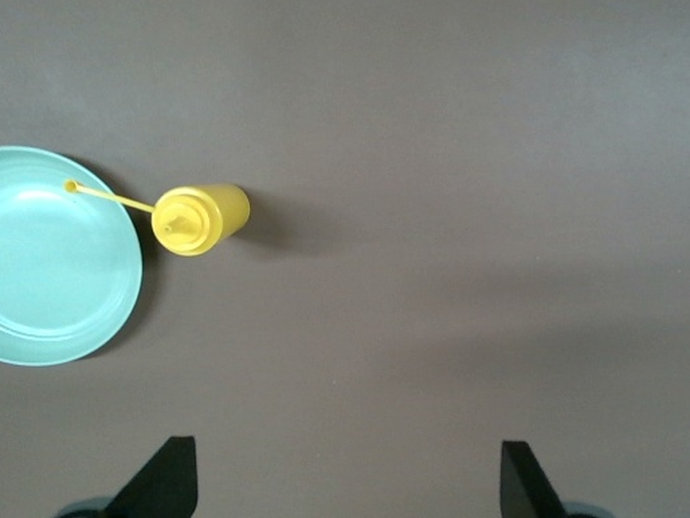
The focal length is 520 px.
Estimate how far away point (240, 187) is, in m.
0.49
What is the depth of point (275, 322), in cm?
51.2
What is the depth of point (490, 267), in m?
0.53
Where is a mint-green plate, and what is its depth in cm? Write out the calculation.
Position in the image: (48, 256)
Edges: (48, 152), (48, 364)
Apparent span = 364 - 152 = 212 px
Physical span ≈ 19.2 cm
Depth = focal length · physical span / apparent span = 520 · 19.2 / 212 = 47.1 cm
